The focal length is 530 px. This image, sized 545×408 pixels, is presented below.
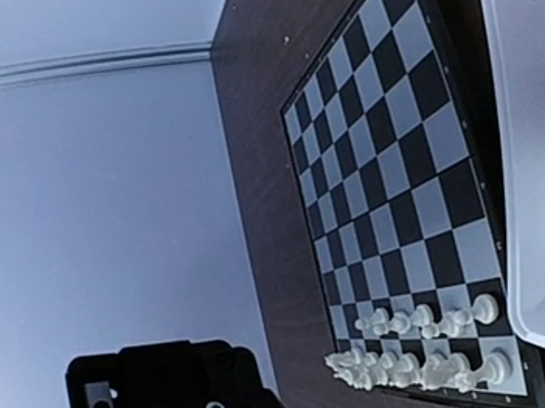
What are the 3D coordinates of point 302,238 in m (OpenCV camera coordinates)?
(0.033, 0.038, 0.584)

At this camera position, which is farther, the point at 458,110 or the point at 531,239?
the point at 458,110

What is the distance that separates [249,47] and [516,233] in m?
0.530

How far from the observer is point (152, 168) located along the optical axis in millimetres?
869

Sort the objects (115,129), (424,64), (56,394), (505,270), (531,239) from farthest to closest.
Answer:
(115,129) → (56,394) → (424,64) → (505,270) → (531,239)

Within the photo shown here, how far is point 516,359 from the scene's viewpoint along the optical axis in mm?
243

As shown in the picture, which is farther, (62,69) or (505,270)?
(62,69)

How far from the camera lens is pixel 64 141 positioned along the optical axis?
846 mm

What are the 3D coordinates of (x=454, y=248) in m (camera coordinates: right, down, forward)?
(0.102, 0.026, 0.284)

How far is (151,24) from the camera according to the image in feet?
2.651

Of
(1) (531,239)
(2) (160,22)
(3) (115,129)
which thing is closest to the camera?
(1) (531,239)

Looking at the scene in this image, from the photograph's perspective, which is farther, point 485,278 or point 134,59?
point 134,59

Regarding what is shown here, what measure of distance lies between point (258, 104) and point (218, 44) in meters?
0.230

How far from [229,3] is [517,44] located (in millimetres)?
602

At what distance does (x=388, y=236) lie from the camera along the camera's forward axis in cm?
35.6

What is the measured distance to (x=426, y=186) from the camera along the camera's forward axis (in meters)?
0.304

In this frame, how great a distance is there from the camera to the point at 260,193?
71.5cm

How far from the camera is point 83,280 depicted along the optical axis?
80.2 centimetres

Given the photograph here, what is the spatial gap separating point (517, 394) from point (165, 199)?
0.697 m

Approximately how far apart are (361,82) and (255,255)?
48.5 cm

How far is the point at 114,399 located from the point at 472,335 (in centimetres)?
19.7

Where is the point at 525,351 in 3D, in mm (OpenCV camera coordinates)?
(125, 75, 236)

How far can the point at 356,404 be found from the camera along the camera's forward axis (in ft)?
1.641
